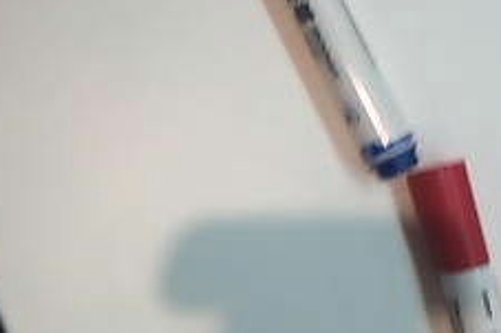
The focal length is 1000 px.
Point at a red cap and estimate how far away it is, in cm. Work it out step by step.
Pixel: (442, 195)
Endpoints: (434, 165), (461, 270)
Span in the image = sqrt((461 - 434)**2 + (270 - 165)**2) = 108 px
True span ~ 3.1 cm
Depth = focal length * true span / span in the image = 1000 * 3.1 / 108 = 28.7 cm
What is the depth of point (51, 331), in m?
0.29
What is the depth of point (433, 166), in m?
0.29
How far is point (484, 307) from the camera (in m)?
0.28
